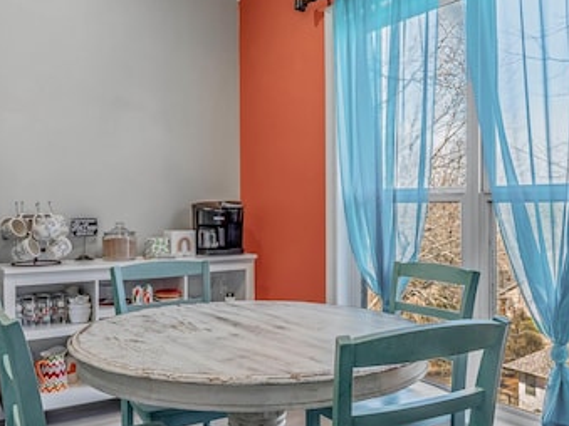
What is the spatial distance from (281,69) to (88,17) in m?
1.20

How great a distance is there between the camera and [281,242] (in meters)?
3.88

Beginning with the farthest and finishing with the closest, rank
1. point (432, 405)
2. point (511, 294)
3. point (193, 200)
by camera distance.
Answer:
point (193, 200) > point (511, 294) > point (432, 405)

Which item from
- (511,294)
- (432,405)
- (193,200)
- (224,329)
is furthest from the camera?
(193,200)

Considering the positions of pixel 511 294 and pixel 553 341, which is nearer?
pixel 553 341

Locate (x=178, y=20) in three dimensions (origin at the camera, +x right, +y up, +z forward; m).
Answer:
(-0.69, 1.25, 4.10)

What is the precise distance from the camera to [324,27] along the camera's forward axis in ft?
11.5

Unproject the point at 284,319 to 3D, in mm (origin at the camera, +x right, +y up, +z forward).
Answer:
(0, -366, 2101)

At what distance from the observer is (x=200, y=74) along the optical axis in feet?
13.7

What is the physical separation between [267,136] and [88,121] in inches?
43.6

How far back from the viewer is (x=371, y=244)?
2967 mm

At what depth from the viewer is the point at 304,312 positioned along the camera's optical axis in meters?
2.24

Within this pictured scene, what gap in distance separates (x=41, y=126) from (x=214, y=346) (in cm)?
243

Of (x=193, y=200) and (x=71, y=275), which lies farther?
(x=193, y=200)

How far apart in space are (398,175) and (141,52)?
1.99m

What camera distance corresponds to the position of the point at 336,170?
11.2ft

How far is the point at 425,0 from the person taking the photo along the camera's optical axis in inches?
107

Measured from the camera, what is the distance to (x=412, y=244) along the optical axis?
9.17 feet

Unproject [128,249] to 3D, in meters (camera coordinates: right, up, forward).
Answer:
(-0.93, -0.22, 3.68)

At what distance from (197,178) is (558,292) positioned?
260 cm

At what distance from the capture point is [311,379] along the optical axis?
1.40m

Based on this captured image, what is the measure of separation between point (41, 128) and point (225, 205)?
46.3 inches

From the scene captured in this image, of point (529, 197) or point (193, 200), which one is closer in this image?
point (529, 197)
